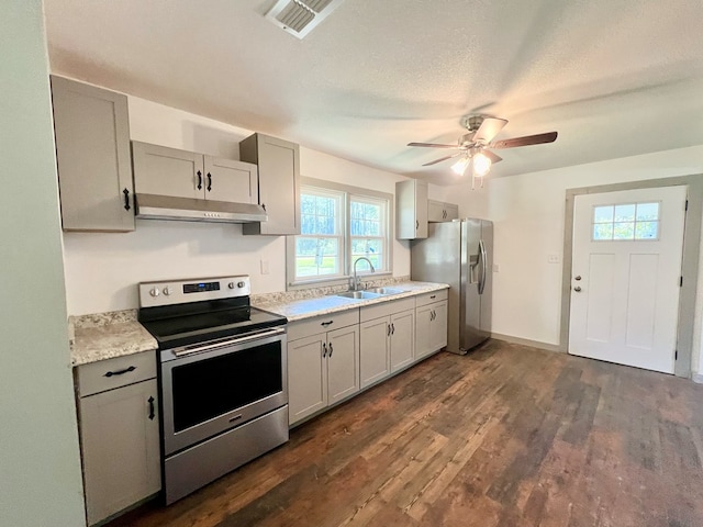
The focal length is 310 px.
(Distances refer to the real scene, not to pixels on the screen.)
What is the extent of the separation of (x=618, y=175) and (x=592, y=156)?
444 mm

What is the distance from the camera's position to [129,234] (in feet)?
6.84

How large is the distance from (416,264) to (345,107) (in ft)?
8.75

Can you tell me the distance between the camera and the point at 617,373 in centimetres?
339

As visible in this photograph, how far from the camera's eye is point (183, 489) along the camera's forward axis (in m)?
1.77

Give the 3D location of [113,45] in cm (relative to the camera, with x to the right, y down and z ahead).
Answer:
(-120, -110, 155)

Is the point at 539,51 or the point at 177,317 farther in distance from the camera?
the point at 177,317

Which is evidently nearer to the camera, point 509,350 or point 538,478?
point 538,478

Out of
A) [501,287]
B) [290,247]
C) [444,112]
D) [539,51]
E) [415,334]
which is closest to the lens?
[539,51]

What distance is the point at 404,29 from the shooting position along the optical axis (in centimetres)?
143

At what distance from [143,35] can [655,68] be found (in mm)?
2697

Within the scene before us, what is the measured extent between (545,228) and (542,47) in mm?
3099

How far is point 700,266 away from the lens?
3.15 metres

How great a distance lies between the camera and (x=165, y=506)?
172 centimetres

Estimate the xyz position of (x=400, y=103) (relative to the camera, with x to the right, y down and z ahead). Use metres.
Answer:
(0.34, -1.12, 2.15)

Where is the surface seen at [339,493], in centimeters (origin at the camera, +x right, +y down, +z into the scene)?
(-7, 136, 182)

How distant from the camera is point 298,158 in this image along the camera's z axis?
2.66 metres

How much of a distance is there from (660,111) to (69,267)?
165 inches

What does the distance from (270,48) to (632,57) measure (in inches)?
73.9

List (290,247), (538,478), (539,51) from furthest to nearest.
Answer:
(290,247) → (538,478) → (539,51)

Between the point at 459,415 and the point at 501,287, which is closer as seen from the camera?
the point at 459,415

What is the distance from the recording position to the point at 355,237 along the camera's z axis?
3.71 meters

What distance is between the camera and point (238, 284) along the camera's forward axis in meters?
2.54
